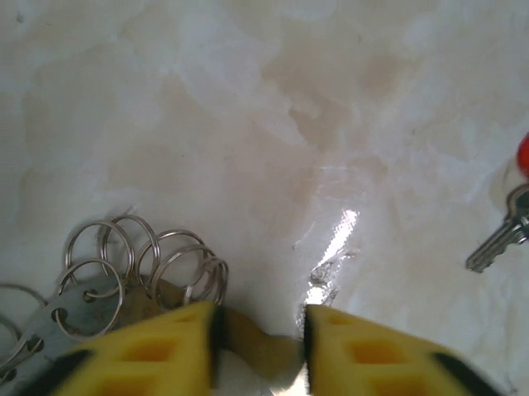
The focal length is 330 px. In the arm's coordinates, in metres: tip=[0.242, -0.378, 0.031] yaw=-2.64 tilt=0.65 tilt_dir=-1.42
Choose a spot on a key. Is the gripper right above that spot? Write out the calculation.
Key: at (513, 231)
Going straight down, the gripper lands at: (249, 308)
Offset right in the picture ≈ 0.115 m
Offset up in the picture ≈ 0.028 m
Picture right, in the arm's axes = (cos(yaw), sin(yaw)) = (cos(-2.64), sin(-2.64)) = (-0.877, -0.481)
Picture up, in the arm's axes = (-sin(yaw), cos(yaw)) = (0.481, -0.877)
Move = offset right × picture right + offset up × picture up = 0.115 × (-0.877, -0.481) + 0.028 × (0.481, -0.877) = (-0.087, -0.080) m
Target = tip + move = (0.242, -0.378) + (-0.087, -0.080) = (0.155, -0.458) m
Distance to move = √((-0.087)² + (-0.080)²) = 0.118 m
Lined up (within 0.02 m)? 0.118 ≥ 0.02, so no
